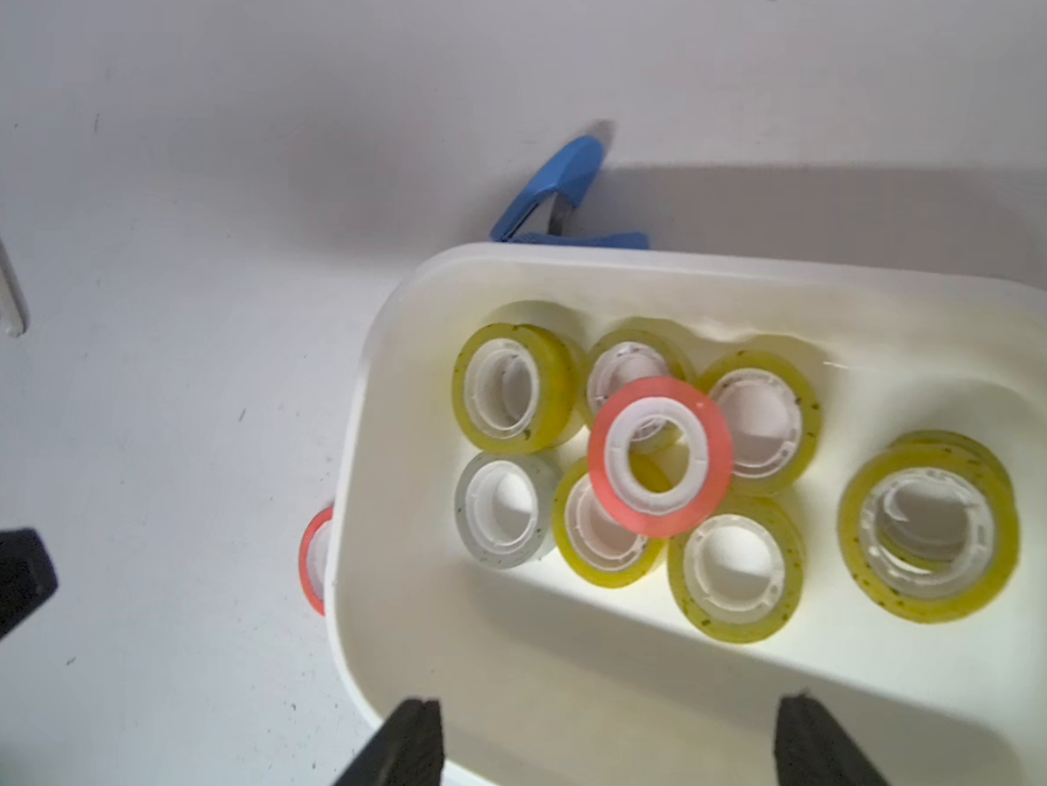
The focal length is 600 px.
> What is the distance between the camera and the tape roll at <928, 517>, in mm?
191
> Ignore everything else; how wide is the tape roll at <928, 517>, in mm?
52
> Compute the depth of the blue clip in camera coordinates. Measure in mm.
252
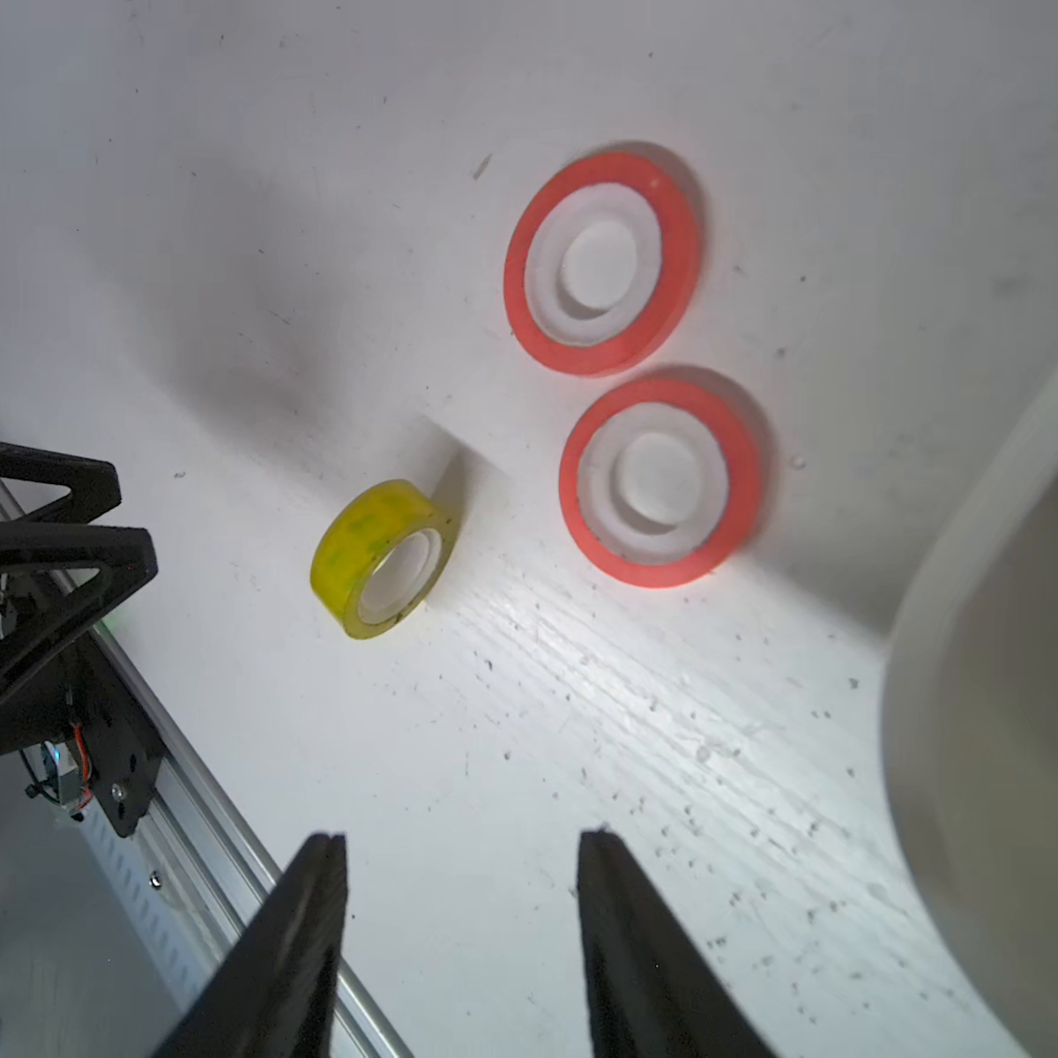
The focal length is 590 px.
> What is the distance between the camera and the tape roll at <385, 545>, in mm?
170
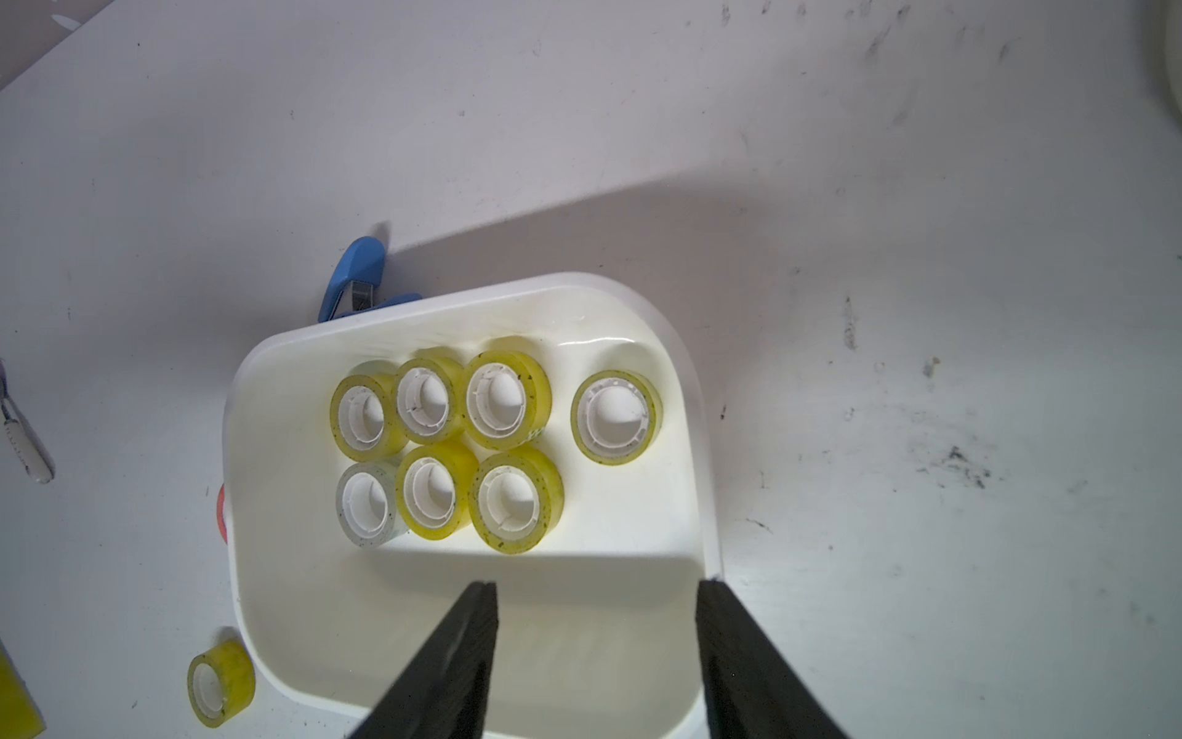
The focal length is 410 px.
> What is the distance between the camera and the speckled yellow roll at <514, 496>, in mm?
233
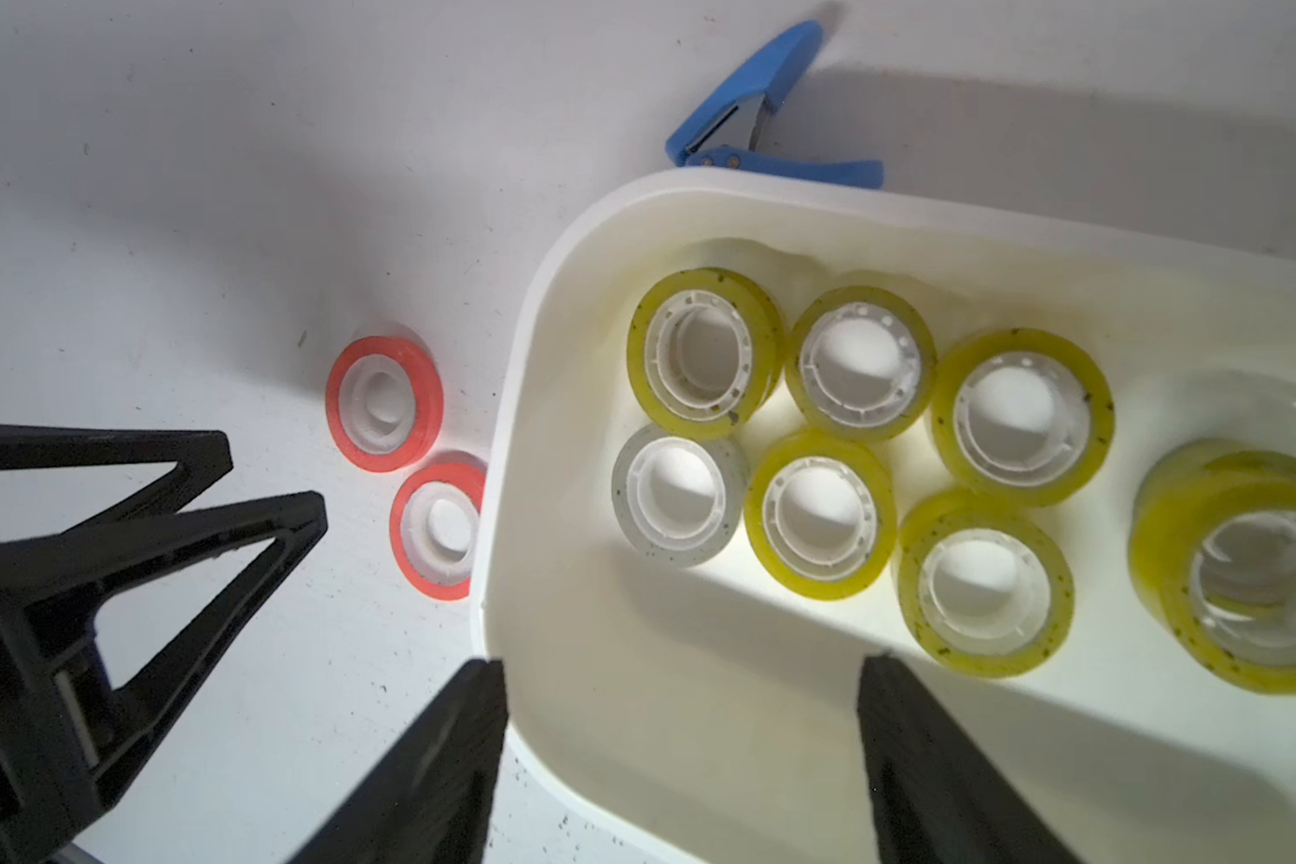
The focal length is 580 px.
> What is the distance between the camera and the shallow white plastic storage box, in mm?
211
